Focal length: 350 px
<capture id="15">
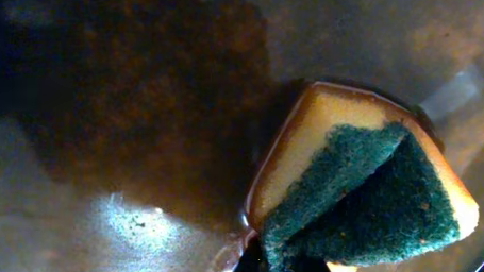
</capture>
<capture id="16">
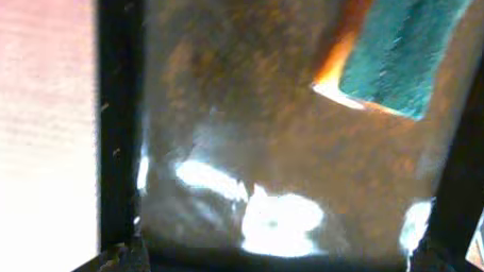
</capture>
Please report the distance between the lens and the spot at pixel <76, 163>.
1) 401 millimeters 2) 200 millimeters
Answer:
2)
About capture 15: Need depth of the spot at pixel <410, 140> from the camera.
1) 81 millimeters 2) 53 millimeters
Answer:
1)
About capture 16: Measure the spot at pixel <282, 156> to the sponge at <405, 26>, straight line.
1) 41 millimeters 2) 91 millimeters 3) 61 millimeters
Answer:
2)
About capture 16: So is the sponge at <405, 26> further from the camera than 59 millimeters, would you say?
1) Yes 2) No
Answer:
1)
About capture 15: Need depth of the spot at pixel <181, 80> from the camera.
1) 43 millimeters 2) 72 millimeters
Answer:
2)
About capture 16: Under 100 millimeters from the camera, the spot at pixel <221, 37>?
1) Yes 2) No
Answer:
2)
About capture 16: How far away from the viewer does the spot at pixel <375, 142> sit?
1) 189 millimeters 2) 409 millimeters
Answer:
1)
